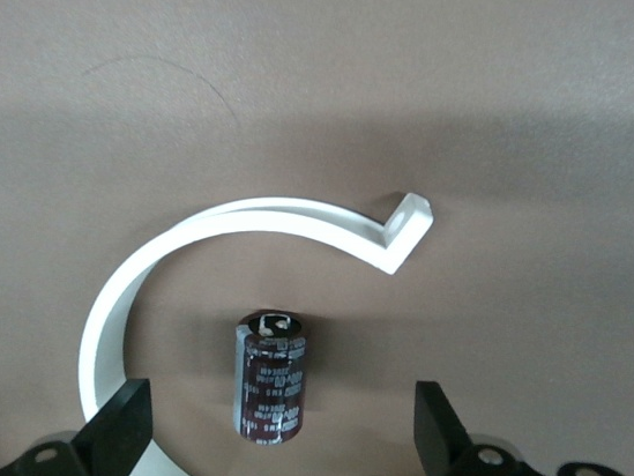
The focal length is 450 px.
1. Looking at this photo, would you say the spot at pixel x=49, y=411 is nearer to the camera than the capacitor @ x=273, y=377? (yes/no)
No
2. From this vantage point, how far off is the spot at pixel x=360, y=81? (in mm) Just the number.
167
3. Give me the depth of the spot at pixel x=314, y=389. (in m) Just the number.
0.203
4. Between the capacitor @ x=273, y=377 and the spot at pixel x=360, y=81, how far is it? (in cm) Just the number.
11.6
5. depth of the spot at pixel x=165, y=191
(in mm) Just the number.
182
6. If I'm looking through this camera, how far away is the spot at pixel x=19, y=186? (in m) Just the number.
0.185
